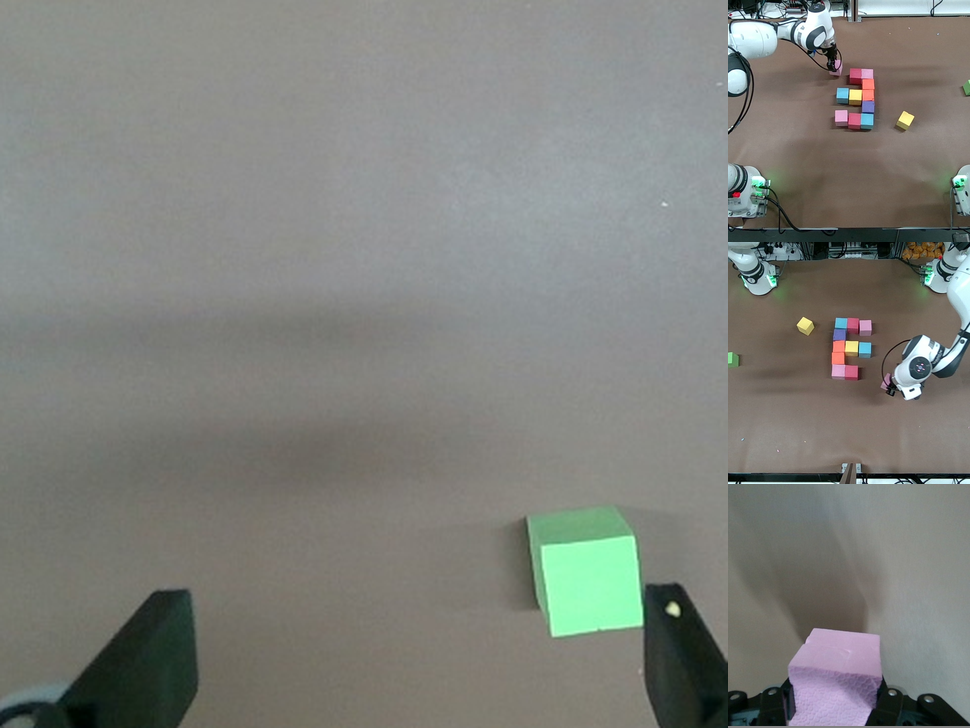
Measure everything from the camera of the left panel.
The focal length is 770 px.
hand lateral shift for the green cube near <586, 574>: right by 8.5 centimetres
end effector approach distance the green cube near <586, 574>: 29.5 centimetres
